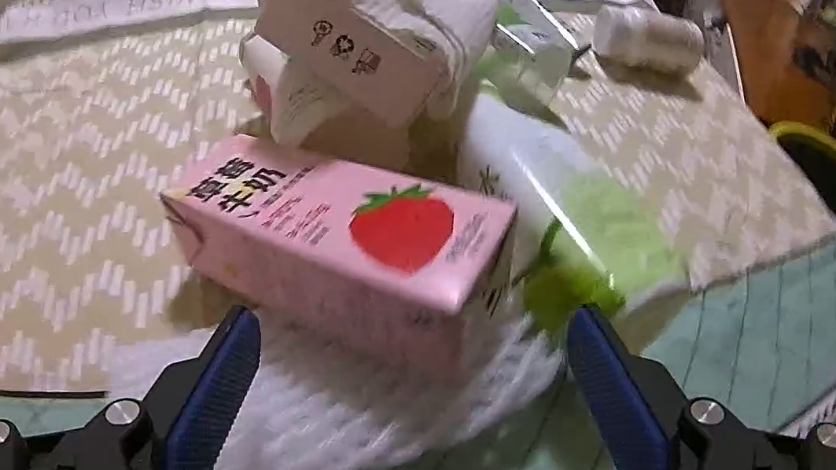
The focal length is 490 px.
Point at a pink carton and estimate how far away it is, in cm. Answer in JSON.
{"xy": [392, 264], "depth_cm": 13.0}
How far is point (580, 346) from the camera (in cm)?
9.9
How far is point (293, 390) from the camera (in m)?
0.14
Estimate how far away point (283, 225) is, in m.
0.15
